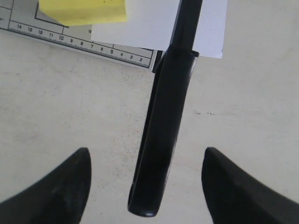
From the lens, the cutter blade located at (161, 140) is about 0.10 meters away.
In camera coordinates, the spot at pixel (157, 172) has a depth of 0.10 meters.
Between the spot at pixel (128, 120) and the spot at pixel (202, 34), the one lying at greater depth is the spot at pixel (128, 120).
Looking at the spot at pixel (140, 168) and the spot at pixel (295, 169), the one further back is the spot at pixel (295, 169).
By my estimate, the spot at pixel (106, 175) is 0.29 meters from the camera.
From the spot at pixel (202, 34) to the spot at pixel (140, 168) it is 0.18 meters.
Looking through the camera, the spot at pixel (127, 184) is about 0.29 meters away.
